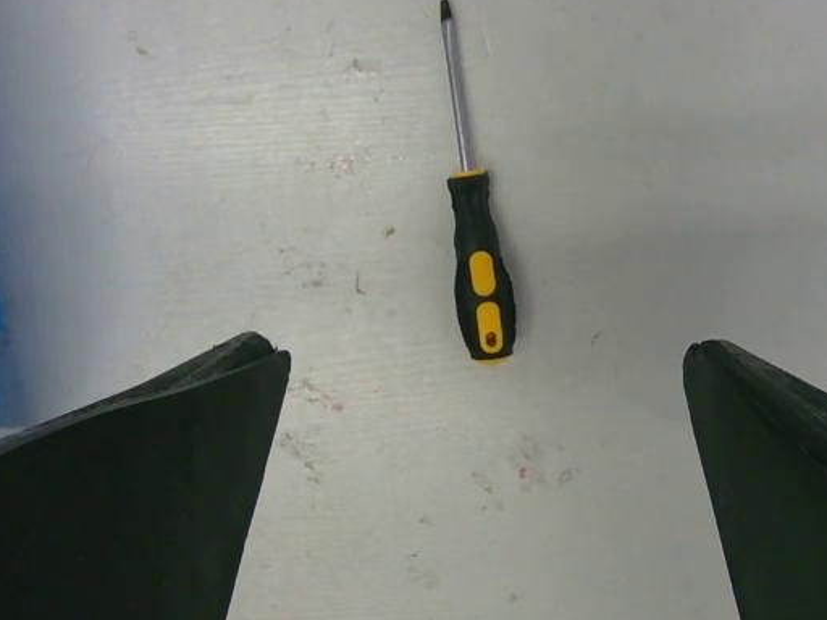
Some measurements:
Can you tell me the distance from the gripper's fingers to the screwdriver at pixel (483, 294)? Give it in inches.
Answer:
5.8
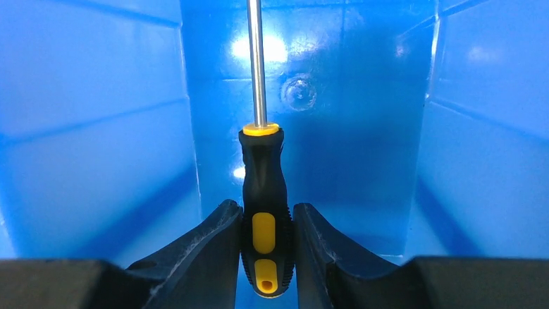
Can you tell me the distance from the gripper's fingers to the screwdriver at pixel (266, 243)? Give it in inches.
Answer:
1.0
